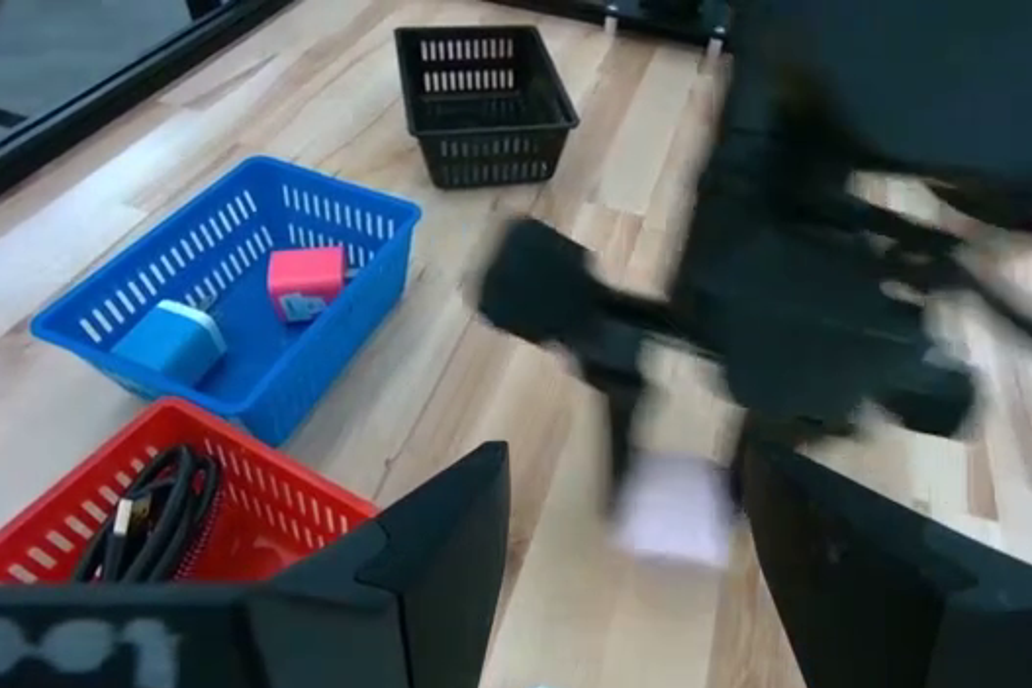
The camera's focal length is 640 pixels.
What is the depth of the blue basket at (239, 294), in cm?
34.3
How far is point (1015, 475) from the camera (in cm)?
34.0
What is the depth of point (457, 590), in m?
0.072
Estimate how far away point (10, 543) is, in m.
0.215
